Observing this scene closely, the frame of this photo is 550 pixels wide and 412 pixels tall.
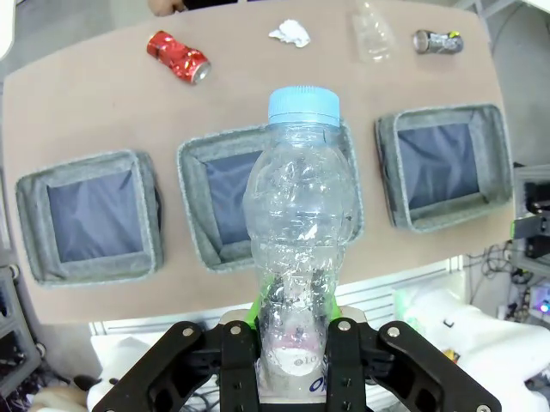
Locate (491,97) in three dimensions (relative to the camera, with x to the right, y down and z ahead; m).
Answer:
(0.520, -0.277, 0.600)

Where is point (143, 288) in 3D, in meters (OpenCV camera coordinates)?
(-0.266, 0.154, 0.565)

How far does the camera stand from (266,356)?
0.353 ft

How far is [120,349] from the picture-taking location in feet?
2.183

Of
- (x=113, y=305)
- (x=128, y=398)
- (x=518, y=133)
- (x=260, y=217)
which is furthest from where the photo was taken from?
(x=518, y=133)

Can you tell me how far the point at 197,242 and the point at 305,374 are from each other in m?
0.405

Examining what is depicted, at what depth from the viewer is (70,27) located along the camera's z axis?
4.139ft

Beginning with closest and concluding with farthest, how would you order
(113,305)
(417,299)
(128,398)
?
(128,398)
(113,305)
(417,299)

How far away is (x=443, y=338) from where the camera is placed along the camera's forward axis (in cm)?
61.4

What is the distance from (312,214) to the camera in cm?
10.2

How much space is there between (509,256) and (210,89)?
1.984 m

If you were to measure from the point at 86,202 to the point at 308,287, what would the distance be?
0.580 meters

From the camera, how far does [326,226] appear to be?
104mm

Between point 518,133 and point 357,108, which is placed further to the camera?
point 518,133

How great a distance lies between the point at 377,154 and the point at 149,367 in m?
0.573

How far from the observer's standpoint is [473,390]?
7.0 centimetres

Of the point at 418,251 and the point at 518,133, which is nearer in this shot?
the point at 418,251

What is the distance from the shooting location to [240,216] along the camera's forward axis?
22.19 inches

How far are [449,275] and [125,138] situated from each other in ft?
2.876

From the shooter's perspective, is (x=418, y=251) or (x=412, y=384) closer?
(x=412, y=384)

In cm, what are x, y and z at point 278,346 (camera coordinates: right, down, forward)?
(0.0, 4.8, 10.3)

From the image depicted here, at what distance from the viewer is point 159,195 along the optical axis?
0.550 meters

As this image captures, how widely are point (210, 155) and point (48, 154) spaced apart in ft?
1.179
